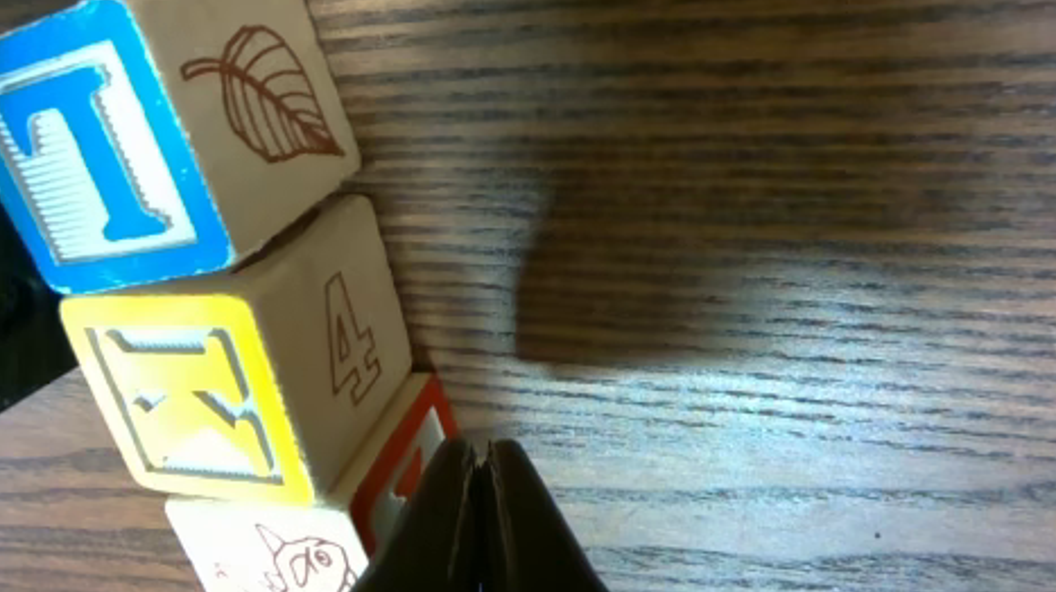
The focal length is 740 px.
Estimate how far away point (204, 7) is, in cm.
8.0
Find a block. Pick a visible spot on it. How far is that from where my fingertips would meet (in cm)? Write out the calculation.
Where the fingertips would meet: at (476, 479), depth ≈ 9.5 cm
Block: at (150, 109), depth ≈ 7.5 cm
Forward = object depth − fingertip depth = 7.5 − 9.5 = -2.0 cm
Right of the fingertips ≈ -3.3 cm
Down from the fingertips ≈ -4.5 cm
Straight-line distance = √(forward² + right² + down²) = √((-2.0)² + (-3.3)² + (-4.5)²) = 5.9 cm
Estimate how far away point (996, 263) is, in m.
0.083
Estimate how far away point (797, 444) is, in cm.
10.0
